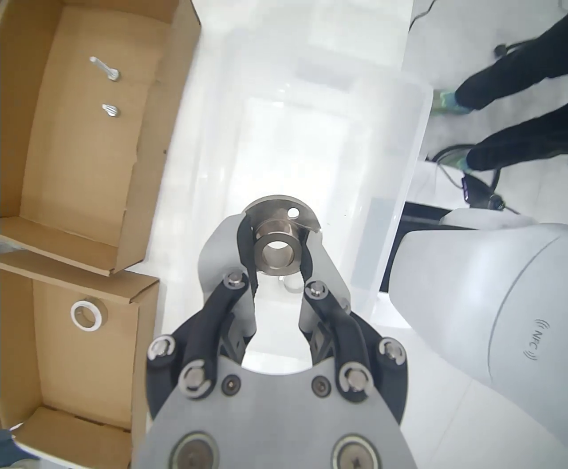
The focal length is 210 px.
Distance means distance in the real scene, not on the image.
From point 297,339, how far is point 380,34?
1.454 ft

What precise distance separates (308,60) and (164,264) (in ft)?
1.107

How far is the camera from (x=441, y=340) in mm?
256

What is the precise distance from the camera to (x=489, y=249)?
22.6cm

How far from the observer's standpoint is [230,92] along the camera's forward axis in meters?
0.268

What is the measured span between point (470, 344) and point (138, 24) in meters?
0.560

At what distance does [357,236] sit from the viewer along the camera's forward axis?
0.300 m

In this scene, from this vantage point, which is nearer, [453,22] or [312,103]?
[312,103]

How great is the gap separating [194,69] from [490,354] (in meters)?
0.480

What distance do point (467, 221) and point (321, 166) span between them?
0.234m

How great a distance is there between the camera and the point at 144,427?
1.041 ft

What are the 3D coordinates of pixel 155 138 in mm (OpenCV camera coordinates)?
(-140, -113, 237)

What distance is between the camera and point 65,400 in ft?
1.088

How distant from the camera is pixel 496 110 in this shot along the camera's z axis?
96.6 centimetres

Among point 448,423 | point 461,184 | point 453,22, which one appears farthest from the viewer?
point 448,423

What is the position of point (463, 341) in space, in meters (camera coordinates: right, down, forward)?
(0.216, 0.121, 0.231)

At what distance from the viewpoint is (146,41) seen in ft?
0.816

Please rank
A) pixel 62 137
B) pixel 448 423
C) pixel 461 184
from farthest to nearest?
pixel 448 423
pixel 461 184
pixel 62 137

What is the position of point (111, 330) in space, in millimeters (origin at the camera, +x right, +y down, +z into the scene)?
(-254, 143, 311)

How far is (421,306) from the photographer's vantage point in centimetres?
29.0

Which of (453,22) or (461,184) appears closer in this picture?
(461,184)

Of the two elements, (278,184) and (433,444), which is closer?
(278,184)

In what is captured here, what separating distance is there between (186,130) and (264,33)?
16.0 cm
